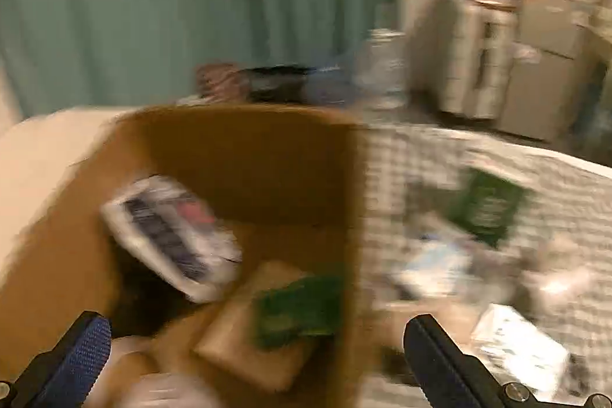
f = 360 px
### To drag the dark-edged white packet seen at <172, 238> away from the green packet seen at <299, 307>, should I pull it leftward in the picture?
Yes.

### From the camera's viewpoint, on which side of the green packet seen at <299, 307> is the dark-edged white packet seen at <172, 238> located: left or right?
Left.

